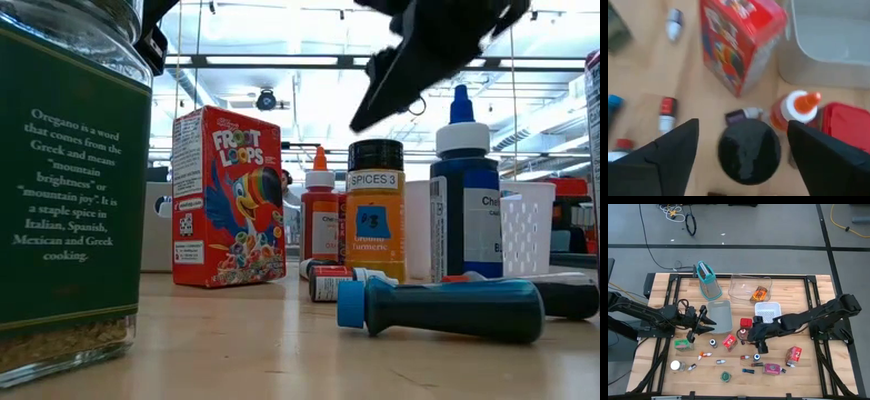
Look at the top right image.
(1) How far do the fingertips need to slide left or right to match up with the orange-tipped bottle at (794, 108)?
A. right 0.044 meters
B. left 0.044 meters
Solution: A. right 0.044 meters
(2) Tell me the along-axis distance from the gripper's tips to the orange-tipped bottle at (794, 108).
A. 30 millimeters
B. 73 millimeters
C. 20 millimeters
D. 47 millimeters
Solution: D. 47 millimeters
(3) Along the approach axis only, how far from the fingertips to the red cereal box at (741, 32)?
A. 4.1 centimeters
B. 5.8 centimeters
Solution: B. 5.8 centimeters
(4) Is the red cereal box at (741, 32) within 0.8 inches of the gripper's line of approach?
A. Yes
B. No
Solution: B. No
